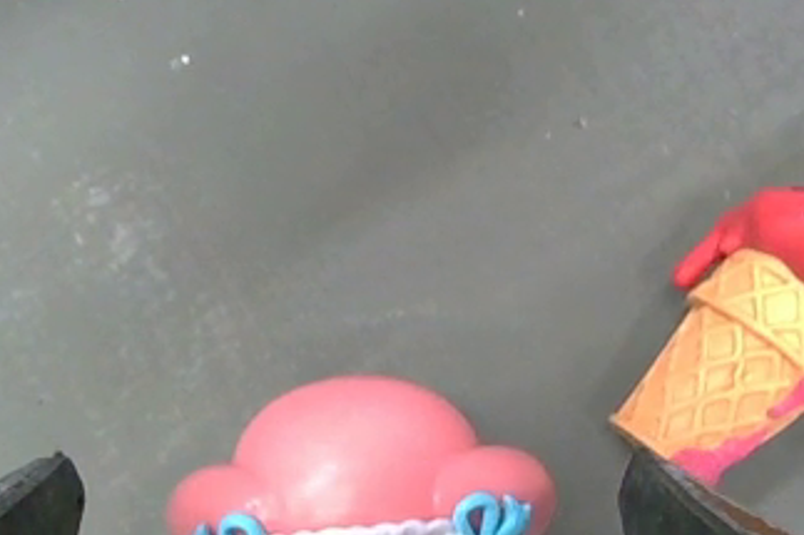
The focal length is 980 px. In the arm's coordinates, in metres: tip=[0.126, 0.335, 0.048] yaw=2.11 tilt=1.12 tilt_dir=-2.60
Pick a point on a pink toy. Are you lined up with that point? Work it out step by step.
Pink toy: pixel (357, 521)
Going straight down, the gripper lands at: (351, 481)
Error right in the image: about 0.002 m
Error up in the image: about -0.007 m
Image right, in the arm's axes = (cos(yaw), sin(yaw)) = (cos(2.11), sin(2.11)) = (-0.513, 0.858)
Image up, in the arm's axes = (-sin(yaw), cos(yaw)) = (-0.858, -0.513)
Move = error right * image right + error up * image up = 0.002 * (-0.513, 0.858) + (-0.007) * (-0.858, -0.513) = (0.005, 0.005) m
New position = tip + move = (0.126, 0.335) + (0.005, 0.005) = (0.131, 0.340) m
Distance to move = sqrt(0.005^2 + 0.005^2) = 0.007 m
Lined up (within 0.02 m)? 0.007 < 0.02, so yes
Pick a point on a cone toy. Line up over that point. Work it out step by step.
Cone toy: pixel (787, 342)
Going straight down, the gripper lands at: (351, 481)
Error right in the image: about 0.073 m
Error up in the image: about 0.024 m
Image right, in the arm's axes = (cos(yaw), sin(yaw)) = (cos(2.11), sin(2.11)) = (-0.513, 0.858)
Image up, in the arm's axes = (-sin(yaw), cos(yaw)) = (-0.858, -0.513)
Move = error right * image right + error up * image up = 0.073 * (-0.513, 0.858) + 0.024 * (-0.858, -0.513) = (-0.058, 0.050) m
New position = tip + move = (0.126, 0.335) + (-0.058, 0.050) = (0.068, 0.385) m
Distance to move = sqrt((-0.058)^2 + 0.050^2) = 0.077 m
Already lined up (within 0.02 m)? 0.077 >= 0.02, so no
